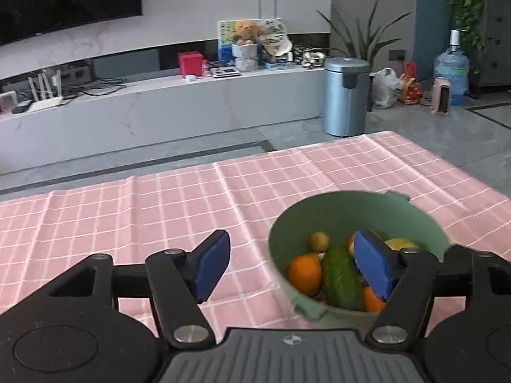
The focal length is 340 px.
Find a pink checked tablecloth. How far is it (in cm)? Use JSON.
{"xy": [108, 215], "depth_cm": 49.0}
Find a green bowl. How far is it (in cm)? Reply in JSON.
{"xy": [290, 233], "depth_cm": 38.3}
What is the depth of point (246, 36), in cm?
186.6
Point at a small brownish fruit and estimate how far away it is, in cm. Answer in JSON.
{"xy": [319, 241], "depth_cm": 39.5}
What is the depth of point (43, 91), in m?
1.492
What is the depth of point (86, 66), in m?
1.615
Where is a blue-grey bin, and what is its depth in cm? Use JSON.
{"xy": [346, 95], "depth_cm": 167.5}
